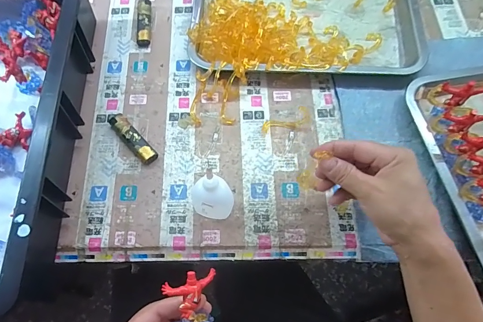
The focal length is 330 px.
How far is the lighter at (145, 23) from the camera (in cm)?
48.4
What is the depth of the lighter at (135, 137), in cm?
41.7
